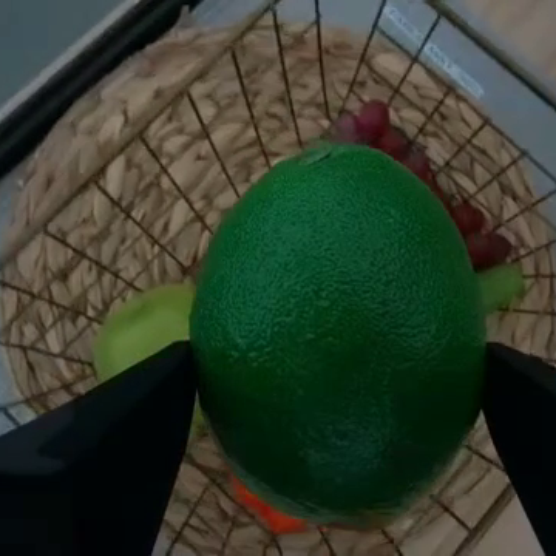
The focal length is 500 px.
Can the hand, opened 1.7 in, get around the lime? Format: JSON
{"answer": false}
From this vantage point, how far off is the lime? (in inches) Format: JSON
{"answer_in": 3.4}
